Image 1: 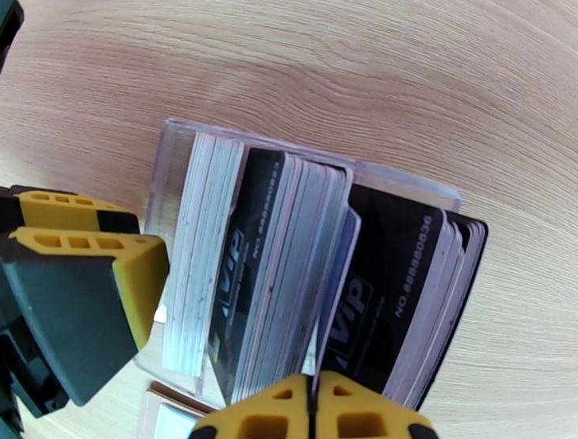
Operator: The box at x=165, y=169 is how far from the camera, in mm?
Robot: 156
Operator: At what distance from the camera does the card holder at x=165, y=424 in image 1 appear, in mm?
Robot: 172
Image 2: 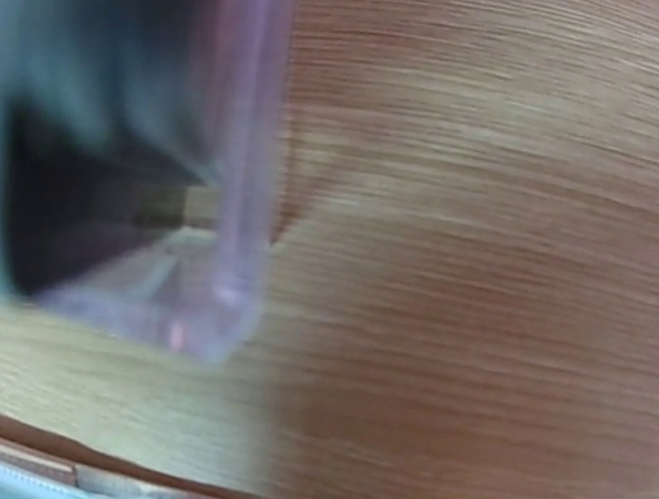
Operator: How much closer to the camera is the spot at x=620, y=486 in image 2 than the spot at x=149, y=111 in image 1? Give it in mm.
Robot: 73
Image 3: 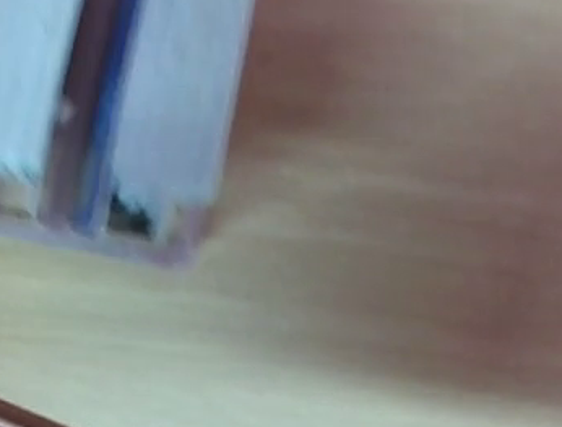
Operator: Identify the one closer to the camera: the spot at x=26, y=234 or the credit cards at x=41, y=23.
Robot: credit cards at x=41, y=23
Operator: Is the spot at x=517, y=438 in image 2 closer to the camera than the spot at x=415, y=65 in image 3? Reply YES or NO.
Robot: YES
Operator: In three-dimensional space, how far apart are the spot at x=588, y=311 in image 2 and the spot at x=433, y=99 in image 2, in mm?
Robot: 43
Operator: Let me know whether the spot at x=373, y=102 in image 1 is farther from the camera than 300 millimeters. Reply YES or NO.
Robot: NO
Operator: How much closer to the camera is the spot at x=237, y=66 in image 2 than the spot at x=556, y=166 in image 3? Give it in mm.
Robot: 69
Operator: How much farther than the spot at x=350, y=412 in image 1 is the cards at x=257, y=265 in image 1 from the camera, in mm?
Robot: 24
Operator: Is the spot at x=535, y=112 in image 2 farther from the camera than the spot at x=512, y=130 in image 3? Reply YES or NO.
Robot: NO
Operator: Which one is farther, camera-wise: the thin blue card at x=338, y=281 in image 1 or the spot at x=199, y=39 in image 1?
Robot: spot at x=199, y=39 in image 1
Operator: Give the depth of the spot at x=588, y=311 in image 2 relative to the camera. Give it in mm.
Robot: 81
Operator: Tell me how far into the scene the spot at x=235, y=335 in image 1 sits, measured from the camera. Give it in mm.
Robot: 96
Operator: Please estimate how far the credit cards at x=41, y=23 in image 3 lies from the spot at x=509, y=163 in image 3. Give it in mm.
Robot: 113
